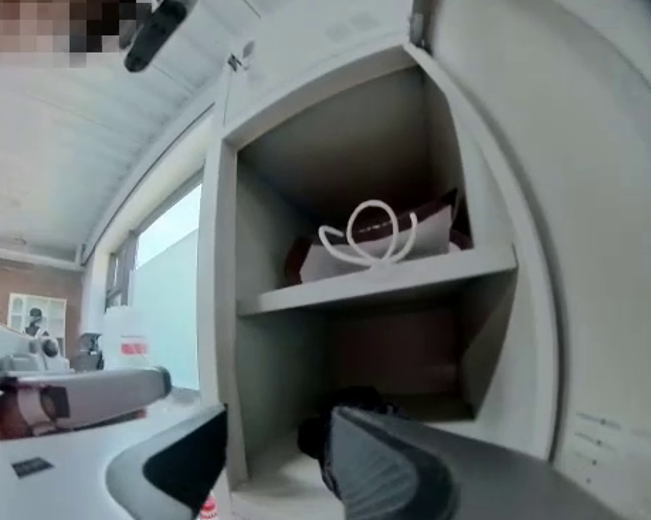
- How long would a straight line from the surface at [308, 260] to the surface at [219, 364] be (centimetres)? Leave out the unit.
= 23
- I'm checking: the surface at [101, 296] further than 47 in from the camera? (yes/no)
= Yes.
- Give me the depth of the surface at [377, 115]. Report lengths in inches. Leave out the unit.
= 11
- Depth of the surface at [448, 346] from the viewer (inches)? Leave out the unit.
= 17
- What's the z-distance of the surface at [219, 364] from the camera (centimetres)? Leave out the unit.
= 17
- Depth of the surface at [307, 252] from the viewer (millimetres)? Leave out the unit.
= 361
